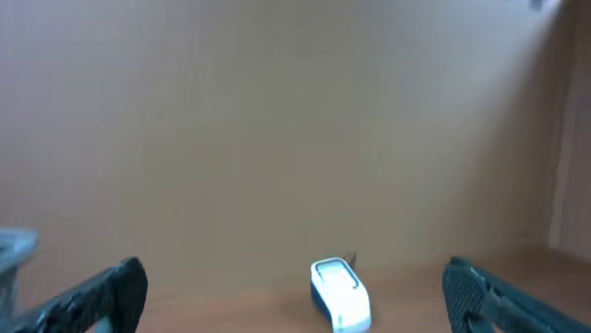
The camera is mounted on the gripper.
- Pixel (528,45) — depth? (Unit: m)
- 0.798 m
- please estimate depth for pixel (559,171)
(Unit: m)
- 0.888 m
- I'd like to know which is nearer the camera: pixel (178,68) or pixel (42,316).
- pixel (42,316)
